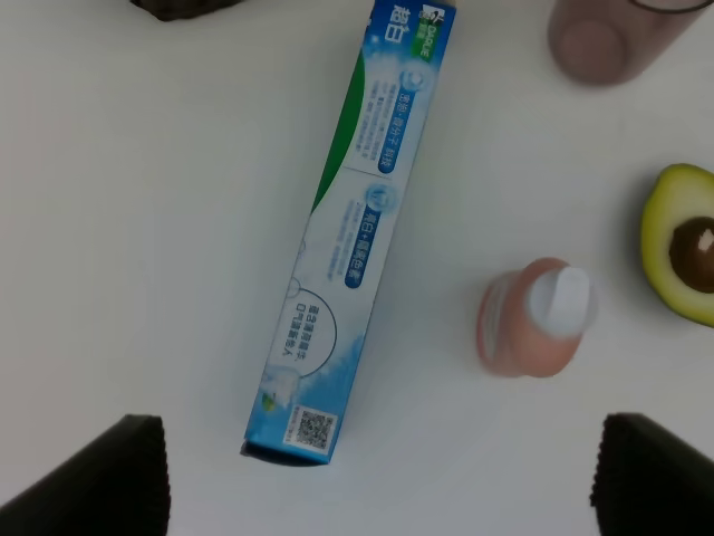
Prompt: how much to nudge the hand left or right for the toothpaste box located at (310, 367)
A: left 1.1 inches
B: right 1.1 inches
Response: A

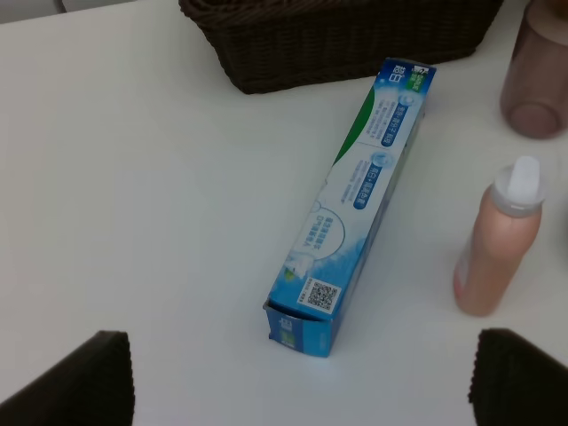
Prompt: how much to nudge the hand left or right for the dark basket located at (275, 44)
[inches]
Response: left 0.5 inches

